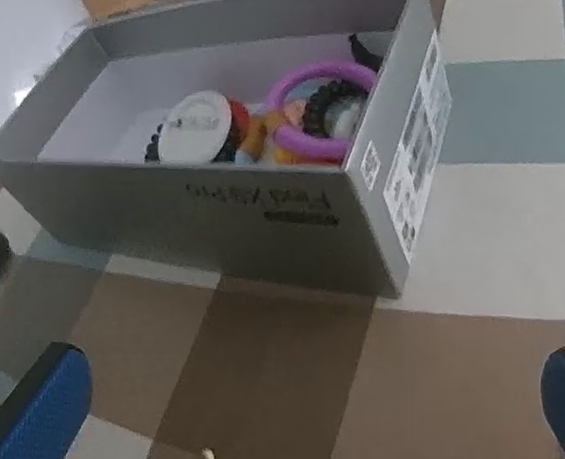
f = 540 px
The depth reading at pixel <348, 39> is 20 centimeters.
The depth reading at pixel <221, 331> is 19 centimeters.
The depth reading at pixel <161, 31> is 24 centimeters.
